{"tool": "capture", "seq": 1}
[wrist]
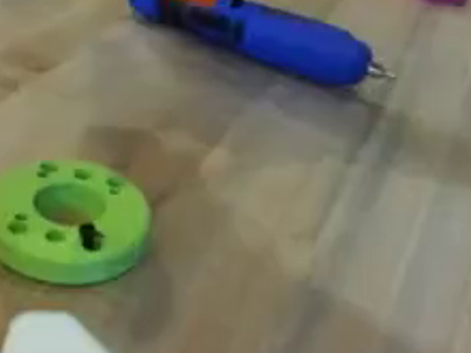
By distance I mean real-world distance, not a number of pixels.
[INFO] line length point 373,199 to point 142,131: 6.4 inches
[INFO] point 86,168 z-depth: 17.5 inches
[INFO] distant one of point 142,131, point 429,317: Point 142,131
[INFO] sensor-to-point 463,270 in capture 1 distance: 18.9 inches
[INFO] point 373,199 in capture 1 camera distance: 20.6 inches
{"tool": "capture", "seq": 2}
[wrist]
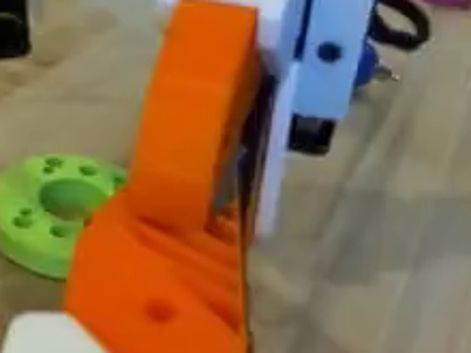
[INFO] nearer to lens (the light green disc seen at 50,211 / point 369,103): The light green disc seen at 50,211
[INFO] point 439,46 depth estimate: 30.8 inches
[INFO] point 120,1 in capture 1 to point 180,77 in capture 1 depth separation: 3.8 inches
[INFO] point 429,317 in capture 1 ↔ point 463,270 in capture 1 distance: 2.3 inches
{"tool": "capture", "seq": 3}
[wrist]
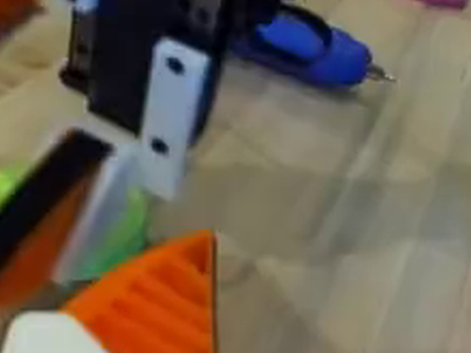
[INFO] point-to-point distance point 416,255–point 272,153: 4.9 inches
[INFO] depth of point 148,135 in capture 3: 11.6 inches
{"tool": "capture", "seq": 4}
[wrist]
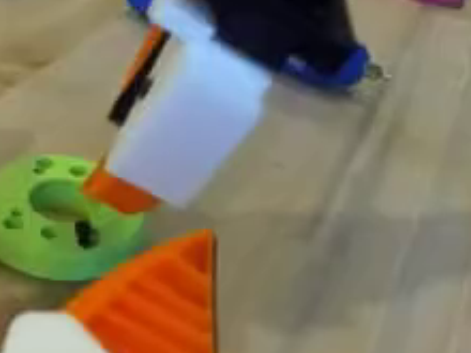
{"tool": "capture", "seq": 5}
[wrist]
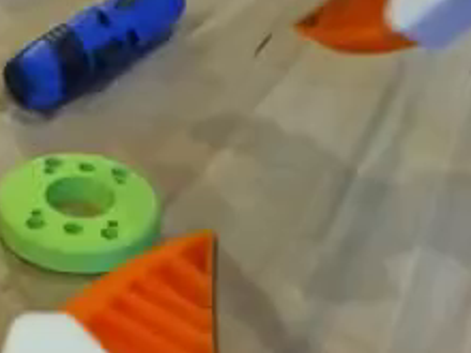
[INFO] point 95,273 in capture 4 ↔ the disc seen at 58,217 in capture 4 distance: 1.8 inches
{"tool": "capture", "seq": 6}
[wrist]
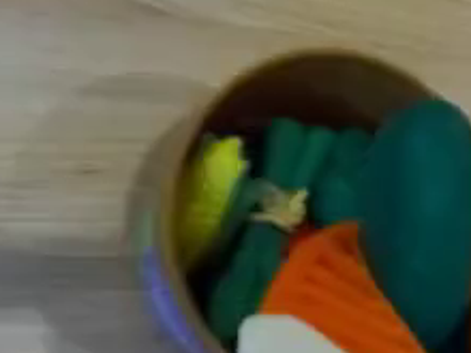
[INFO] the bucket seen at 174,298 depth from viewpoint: 10.9 inches
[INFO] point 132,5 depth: 15.5 inches
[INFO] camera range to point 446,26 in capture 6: 18.0 inches
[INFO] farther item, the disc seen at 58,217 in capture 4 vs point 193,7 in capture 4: The disc seen at 58,217 in capture 4
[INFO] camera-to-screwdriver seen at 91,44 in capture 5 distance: 21.5 inches
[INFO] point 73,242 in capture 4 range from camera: 15.4 inches
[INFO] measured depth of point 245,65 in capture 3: 25.6 inches
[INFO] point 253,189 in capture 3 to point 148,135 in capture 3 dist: 8.3 inches
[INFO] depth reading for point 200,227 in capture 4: 18.0 inches
